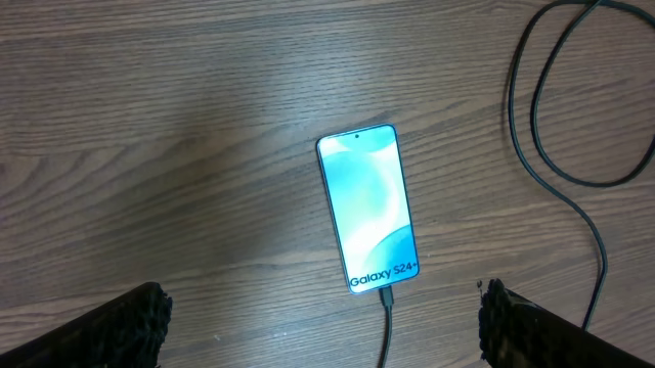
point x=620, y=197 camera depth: 14.9 inches
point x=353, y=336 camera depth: 13.6 inches
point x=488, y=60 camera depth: 12.7 inches
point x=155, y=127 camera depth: 11.0 inches
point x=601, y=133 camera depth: 14.2 inches
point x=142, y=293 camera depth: 3.4 inches
